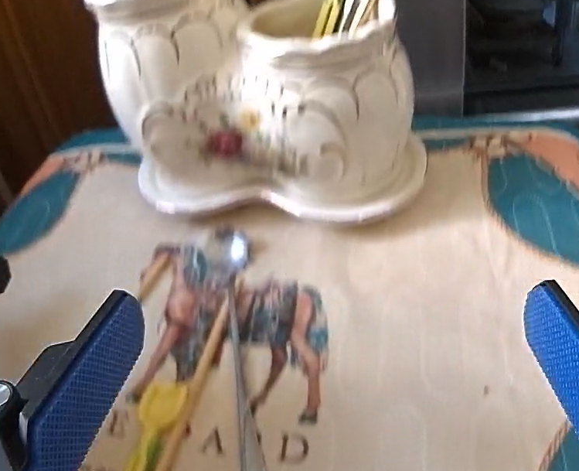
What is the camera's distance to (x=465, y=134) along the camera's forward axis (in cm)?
31.2

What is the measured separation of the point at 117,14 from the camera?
7.99 inches

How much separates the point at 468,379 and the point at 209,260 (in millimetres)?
156

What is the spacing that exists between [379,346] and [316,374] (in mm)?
32

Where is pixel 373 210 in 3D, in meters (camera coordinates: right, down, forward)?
(0.045, -0.013, 0.251)

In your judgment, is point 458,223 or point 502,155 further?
point 502,155

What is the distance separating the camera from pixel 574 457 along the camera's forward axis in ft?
0.499

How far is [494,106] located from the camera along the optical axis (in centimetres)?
53.6

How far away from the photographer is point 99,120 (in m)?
0.563

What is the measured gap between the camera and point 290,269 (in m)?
0.261

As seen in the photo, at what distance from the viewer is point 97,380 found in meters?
0.092

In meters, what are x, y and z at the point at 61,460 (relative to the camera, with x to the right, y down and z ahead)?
(-0.042, 0.042, 0.073)

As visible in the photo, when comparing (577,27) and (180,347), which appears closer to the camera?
(180,347)

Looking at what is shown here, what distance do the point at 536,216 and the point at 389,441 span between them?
15.3cm

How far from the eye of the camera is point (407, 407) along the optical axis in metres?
0.191

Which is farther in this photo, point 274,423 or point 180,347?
point 180,347

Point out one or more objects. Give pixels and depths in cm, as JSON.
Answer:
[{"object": "yellow utensil", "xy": [138, 469], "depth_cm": 18.8}, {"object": "bench", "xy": [489, 306], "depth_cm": 21.6}, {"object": "metal spoon", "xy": [243, 383], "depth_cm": 21.6}, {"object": "ceramic holder", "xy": [258, 97], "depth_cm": 22.1}, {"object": "wooden chopstick", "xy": [173, 438], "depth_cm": 19.8}]

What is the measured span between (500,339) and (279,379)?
10.3cm
